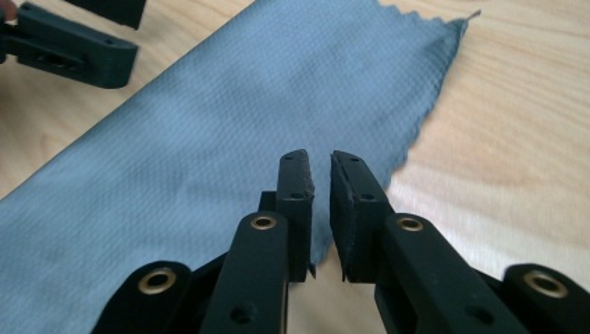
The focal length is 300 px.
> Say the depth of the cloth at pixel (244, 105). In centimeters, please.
16 centimetres
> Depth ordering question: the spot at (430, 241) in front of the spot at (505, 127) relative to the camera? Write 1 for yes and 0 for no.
1
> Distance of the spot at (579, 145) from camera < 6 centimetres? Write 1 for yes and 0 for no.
0
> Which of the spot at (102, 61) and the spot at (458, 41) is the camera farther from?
The spot at (458, 41)
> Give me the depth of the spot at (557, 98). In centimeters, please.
14 centimetres
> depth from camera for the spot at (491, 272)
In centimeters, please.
11 centimetres
